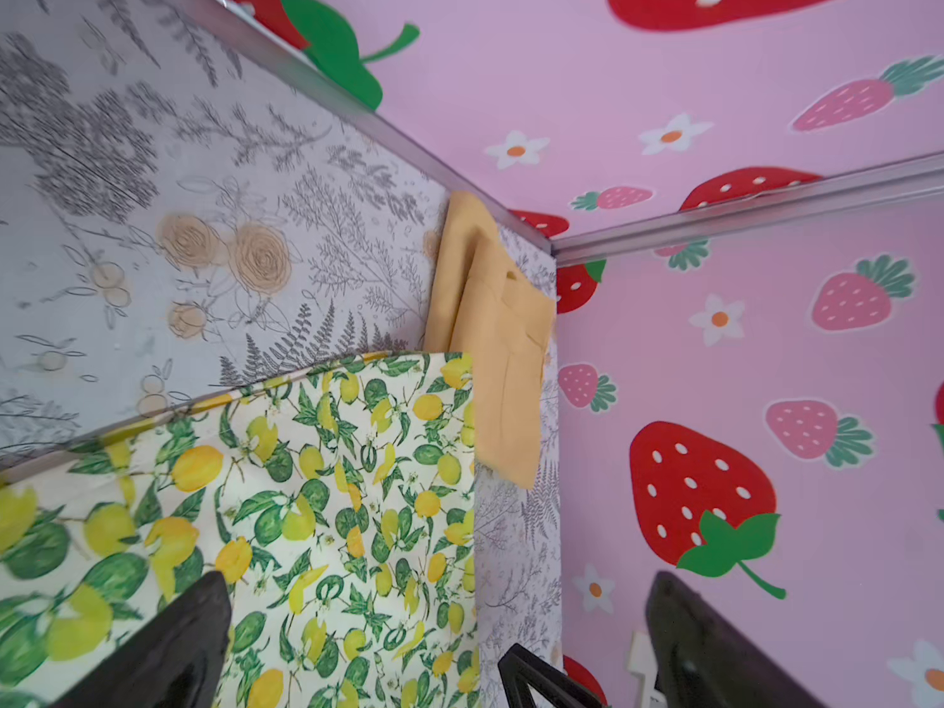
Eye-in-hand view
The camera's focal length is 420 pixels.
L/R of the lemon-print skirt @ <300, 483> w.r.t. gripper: left
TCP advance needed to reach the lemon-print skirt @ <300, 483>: 13.8cm
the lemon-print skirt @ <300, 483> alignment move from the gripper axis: left: 8.9cm, then down: 10.3cm
